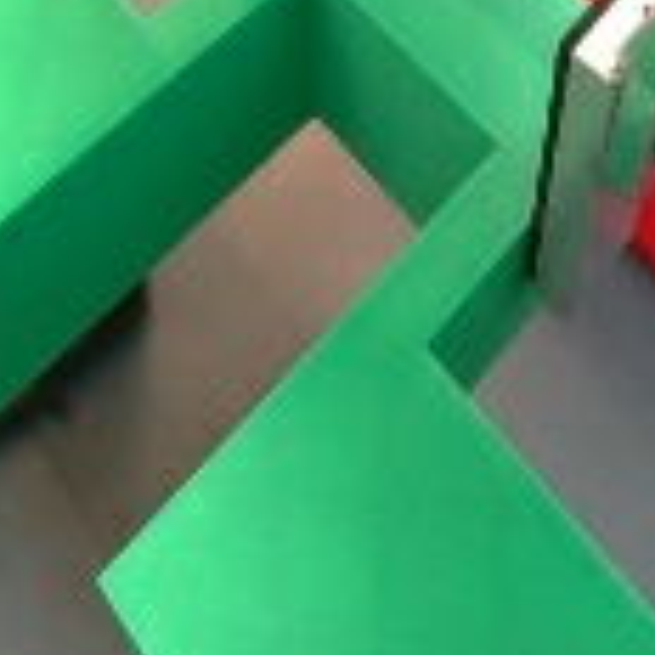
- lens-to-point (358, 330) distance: 4.8 inches
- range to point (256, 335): 9.7 inches
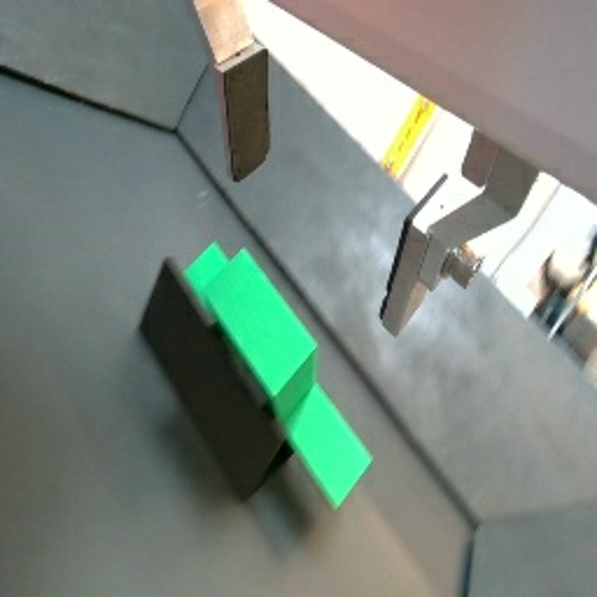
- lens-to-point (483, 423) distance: 15.9 inches
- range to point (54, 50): 15.5 inches
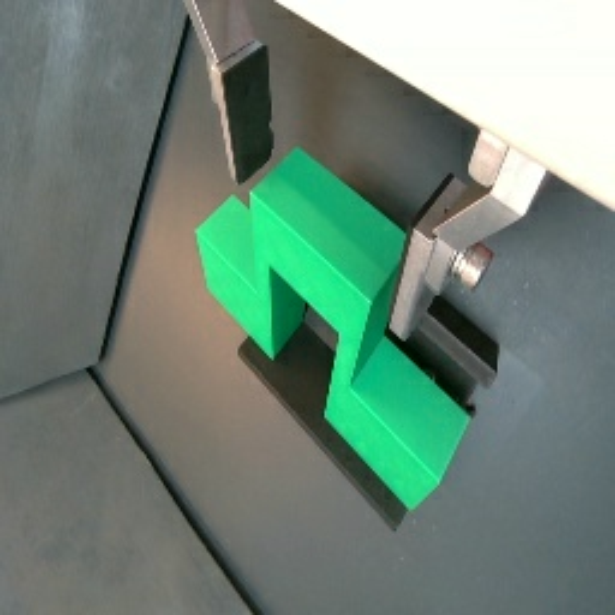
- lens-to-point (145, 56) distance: 10.7 inches
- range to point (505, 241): 7.6 inches
